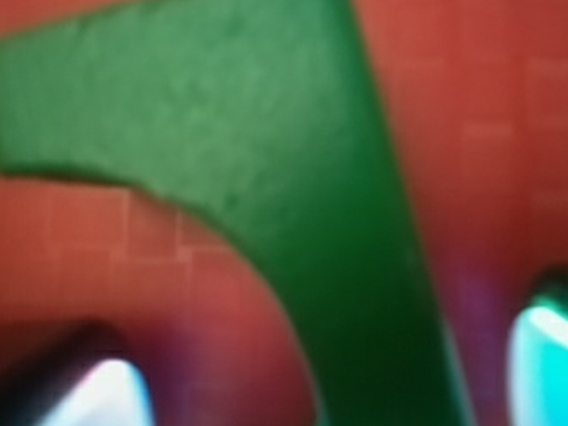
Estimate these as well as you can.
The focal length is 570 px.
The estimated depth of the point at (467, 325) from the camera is 67 mm.
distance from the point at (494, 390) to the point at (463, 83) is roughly 37 mm
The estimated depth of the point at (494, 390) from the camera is 67 mm.
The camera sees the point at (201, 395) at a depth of 70 mm.
